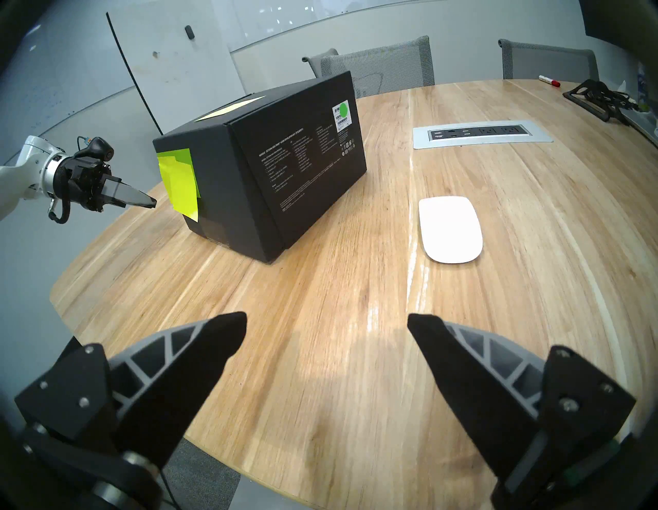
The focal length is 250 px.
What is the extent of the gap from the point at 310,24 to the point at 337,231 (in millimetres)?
2772

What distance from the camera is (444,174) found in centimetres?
35.0

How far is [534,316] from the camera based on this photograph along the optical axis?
169 mm

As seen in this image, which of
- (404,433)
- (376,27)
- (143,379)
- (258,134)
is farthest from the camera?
(376,27)

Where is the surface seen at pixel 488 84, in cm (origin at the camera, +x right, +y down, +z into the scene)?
(53.8, -53.9, 71.4)

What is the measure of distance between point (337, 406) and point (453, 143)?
0.447m

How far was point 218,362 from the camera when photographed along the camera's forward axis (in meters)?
0.087

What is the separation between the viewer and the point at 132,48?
4.522 ft

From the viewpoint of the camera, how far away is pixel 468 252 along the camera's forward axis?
0.736 feet

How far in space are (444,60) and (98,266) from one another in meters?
2.829

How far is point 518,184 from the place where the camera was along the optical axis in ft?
0.955

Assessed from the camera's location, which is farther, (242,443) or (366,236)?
(366,236)

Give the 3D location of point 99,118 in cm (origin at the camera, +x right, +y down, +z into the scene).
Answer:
(-163.2, -93.0, 145.0)

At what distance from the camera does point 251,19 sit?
2.146 meters

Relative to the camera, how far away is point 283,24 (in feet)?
7.013

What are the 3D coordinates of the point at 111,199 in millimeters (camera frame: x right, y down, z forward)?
(-337, -76, 346)

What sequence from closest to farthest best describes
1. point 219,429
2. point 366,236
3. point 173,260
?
point 219,429, point 366,236, point 173,260

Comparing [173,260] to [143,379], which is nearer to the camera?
[143,379]

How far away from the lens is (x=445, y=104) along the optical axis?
2.014ft

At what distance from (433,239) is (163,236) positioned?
1.507ft

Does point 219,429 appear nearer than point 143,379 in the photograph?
No

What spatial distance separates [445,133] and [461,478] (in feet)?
1.712

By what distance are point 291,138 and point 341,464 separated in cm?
29.1
